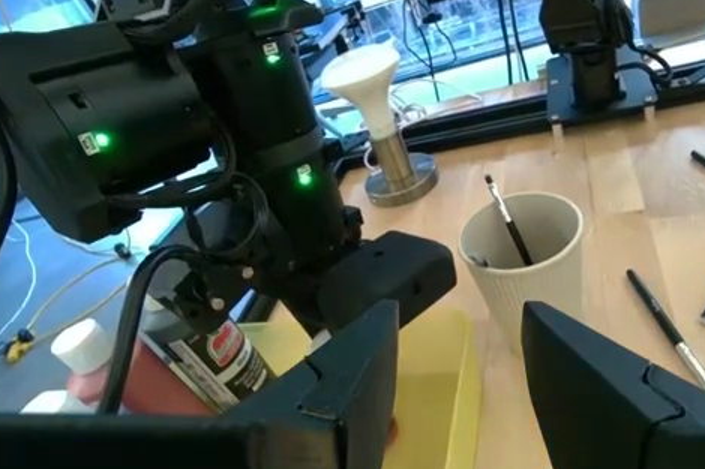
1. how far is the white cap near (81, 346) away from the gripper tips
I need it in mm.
approx. 275 millimetres
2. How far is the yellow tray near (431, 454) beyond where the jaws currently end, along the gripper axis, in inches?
approx. 6.6 inches
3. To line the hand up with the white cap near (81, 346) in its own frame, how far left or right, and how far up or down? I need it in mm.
208 millimetres to the left and 103 millimetres down
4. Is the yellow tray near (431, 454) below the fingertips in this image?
yes
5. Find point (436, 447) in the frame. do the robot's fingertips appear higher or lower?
higher
